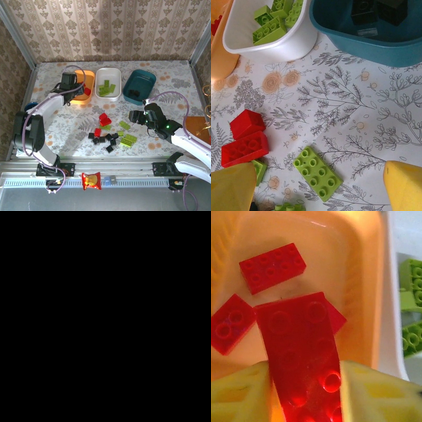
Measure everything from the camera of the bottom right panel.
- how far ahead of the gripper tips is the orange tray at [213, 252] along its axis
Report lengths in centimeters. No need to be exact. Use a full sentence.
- For the fingertips to be even with the orange tray at [213, 252], the arm must advance 12 centimetres.
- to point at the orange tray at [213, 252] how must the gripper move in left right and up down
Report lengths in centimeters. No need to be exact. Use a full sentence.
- You point straight at the orange tray at [213, 252] after moving 9 centimetres to the left and 3 centimetres up.
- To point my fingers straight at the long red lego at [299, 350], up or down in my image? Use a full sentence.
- From the wrist cam's viewpoint, getting the tool on the long red lego at [299, 350] means going up.
